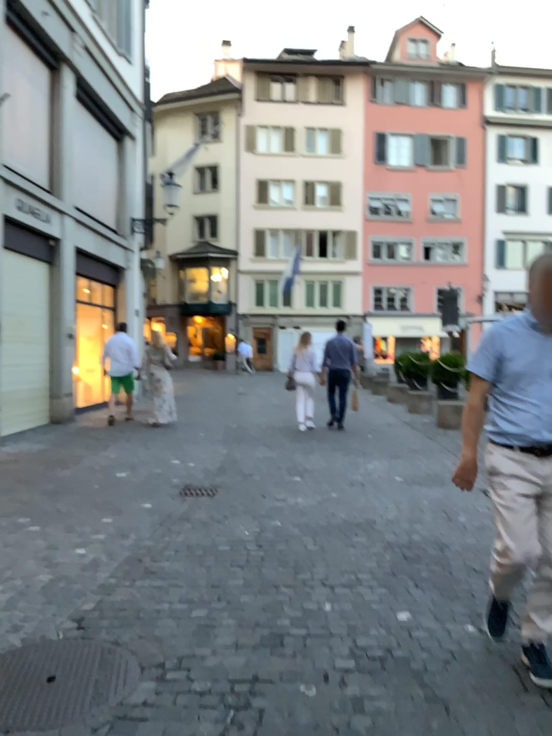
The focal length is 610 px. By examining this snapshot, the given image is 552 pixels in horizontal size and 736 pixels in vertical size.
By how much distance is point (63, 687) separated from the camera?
244cm

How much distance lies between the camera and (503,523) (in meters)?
2.52

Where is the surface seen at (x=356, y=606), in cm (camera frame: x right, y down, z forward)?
(41, 124, 310)

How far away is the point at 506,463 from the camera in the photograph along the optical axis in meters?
2.54

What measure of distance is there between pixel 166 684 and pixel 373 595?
125 centimetres

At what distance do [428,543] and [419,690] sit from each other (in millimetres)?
1836

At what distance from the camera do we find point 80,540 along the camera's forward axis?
13.8 ft

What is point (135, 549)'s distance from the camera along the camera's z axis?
402 centimetres

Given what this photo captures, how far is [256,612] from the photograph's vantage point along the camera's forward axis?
10.00 ft

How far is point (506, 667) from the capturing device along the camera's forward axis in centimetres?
252

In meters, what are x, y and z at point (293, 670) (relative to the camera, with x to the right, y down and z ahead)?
(0.07, 1.26, 2.50)

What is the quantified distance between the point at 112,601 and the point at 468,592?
74.7 inches

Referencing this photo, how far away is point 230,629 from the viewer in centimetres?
287

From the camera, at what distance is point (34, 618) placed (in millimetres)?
3051

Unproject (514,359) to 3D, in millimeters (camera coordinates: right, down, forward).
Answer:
(988, -2, 2531)
